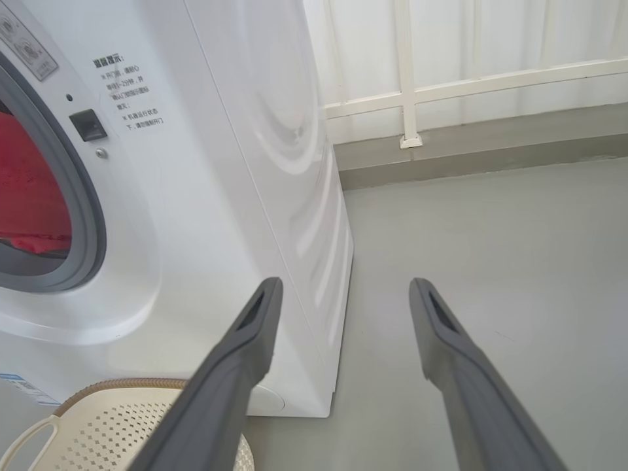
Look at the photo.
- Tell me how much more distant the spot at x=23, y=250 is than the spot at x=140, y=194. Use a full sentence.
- The camera's distance to the spot at x=23, y=250 is greater than its distance to the spot at x=140, y=194 by 6.2 inches.
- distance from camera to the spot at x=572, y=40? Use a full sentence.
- In this image, the depth of the spot at x=572, y=40 is roughly 32.2 inches.
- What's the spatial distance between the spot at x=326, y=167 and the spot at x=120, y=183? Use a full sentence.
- The spot at x=326, y=167 and the spot at x=120, y=183 sit about 13.5 inches from each other.
